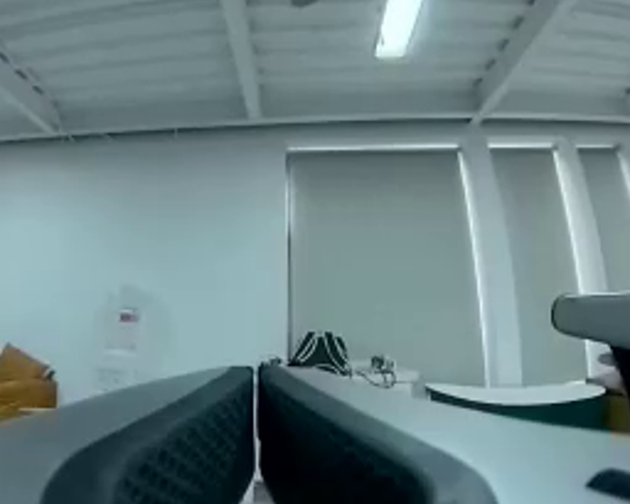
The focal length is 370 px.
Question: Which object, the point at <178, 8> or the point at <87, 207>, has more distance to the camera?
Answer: the point at <87, 207>

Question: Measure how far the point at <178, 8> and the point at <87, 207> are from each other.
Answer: 2.2 m

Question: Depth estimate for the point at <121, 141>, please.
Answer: 3.4 m

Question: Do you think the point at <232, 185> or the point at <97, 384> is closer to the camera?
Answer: the point at <97, 384>

